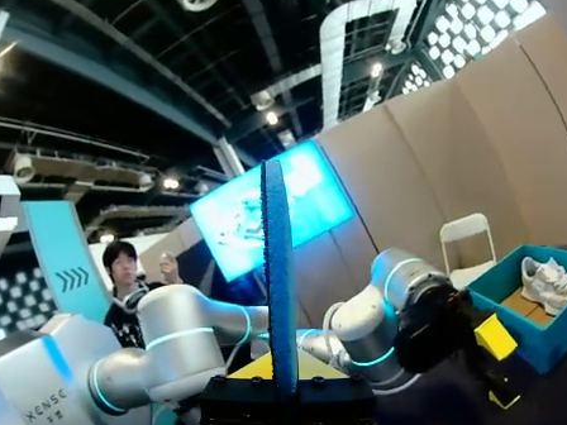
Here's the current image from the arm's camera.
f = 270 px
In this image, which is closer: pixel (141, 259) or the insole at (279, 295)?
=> The insole at (279, 295).
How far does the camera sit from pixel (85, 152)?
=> Around 3.90 metres.
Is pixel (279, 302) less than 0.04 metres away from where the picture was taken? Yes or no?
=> No.
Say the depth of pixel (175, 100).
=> Around 4.59 metres.
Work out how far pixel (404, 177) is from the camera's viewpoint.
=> Around 1.97 metres.
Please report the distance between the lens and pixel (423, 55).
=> Around 4.45 metres.
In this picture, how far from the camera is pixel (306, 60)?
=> Around 4.77 metres.
